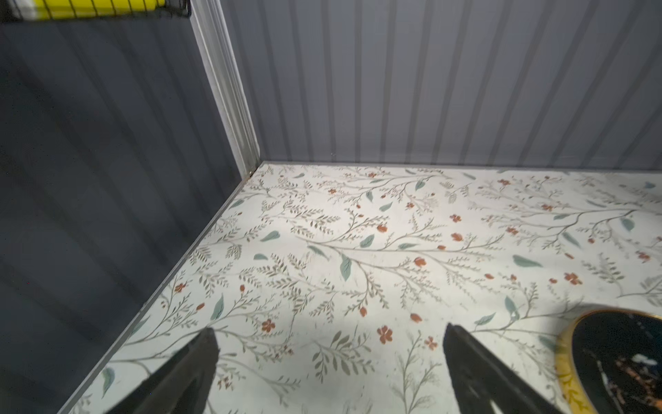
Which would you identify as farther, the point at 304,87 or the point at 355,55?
the point at 304,87

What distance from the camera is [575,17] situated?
34.5cm

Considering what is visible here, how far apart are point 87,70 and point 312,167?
1.143 feet

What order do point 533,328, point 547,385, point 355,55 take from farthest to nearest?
point 355,55 > point 533,328 > point 547,385

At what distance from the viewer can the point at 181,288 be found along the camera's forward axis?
0.305 meters

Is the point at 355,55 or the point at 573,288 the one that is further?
the point at 355,55

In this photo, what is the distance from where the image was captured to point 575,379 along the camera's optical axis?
0.613ft

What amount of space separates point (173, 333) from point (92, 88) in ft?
0.916

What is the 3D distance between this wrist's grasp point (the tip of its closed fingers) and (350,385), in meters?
0.157

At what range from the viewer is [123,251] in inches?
12.25

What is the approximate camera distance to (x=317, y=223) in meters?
0.380

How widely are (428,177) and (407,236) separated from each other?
163 millimetres

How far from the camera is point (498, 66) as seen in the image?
397 mm

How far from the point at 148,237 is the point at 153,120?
0.162 m

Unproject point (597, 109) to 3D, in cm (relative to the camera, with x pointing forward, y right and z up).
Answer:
(40.7, 46.8, 16.1)

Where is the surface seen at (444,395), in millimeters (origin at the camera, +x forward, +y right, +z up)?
(202, 99, -154)

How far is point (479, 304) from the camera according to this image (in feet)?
0.853

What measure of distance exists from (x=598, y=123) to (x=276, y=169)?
61.7 cm

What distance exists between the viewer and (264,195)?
0.446 meters

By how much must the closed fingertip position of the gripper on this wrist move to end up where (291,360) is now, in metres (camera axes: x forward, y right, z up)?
(0.138, -0.039, -0.092)

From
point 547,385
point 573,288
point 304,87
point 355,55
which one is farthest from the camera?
point 304,87

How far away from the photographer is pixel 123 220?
30.8 centimetres

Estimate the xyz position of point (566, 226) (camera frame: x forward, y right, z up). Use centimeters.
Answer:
(33.4, 34.0, -2.5)

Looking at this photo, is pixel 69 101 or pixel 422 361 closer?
pixel 422 361

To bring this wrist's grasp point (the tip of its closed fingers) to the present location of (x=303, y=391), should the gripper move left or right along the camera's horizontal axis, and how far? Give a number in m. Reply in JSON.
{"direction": "left", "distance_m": 0.024}

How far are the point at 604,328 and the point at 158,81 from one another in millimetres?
598

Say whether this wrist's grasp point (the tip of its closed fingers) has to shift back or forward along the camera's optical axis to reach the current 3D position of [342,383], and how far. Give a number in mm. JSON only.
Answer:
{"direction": "forward", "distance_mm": 121}
